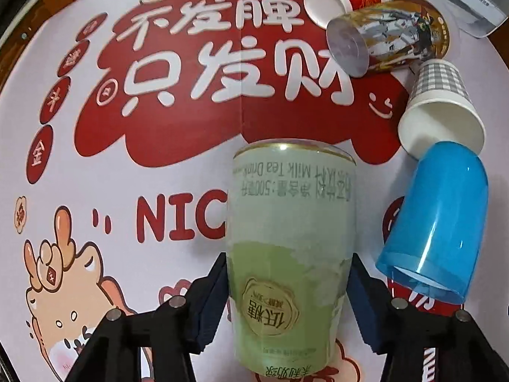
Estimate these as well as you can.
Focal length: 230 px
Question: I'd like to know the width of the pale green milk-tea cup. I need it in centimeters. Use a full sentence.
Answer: The real-world width of the pale green milk-tea cup is close to 5.5 centimeters.

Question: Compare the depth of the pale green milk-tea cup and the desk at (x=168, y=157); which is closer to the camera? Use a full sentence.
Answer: Between the desk and the pale green milk-tea cup, the nearer to the camera turns out to be the pale green milk-tea cup.

